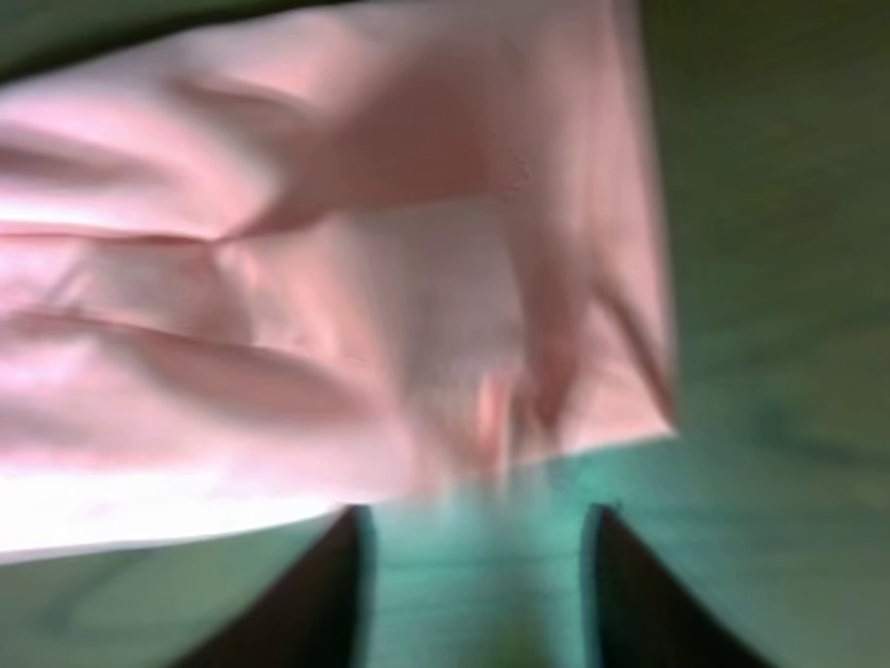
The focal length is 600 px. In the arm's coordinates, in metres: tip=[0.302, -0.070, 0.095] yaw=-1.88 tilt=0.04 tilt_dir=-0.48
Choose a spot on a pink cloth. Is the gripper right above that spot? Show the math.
Pink cloth: pixel (280, 297)
Spot straight below the gripper: (478, 315)
Error right in the picture ~ -0.064 m
Error up in the picture ~ 0.006 m
Picture right, in the arm's axes = (cos(yaw), sin(yaw)) = (cos(-1.88), sin(-1.88)) = (-0.304, -0.953)
Picture up, in the arm's axes = (-sin(yaw), cos(yaw)) = (0.953, -0.304)
Move = error right * picture right + error up * picture up = -0.064 * (-0.304, -0.953) + 0.006 * (0.953, -0.304) = (0.025, 0.059) m
New position = tip + move = (0.302, -0.070) + (0.025, 0.059) = (0.327, -0.011) m
Distance to move = sqrt(0.025**2 + 0.059**2) = 0.064 m
Lined up (within 0.02 m)? 0.064 >= 0.02, so no
